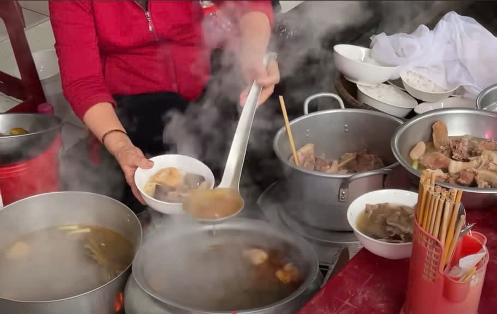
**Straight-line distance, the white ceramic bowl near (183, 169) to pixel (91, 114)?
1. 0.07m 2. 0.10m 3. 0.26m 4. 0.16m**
3

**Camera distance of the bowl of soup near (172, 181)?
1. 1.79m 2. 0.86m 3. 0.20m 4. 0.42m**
1

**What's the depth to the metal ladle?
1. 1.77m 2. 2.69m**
1

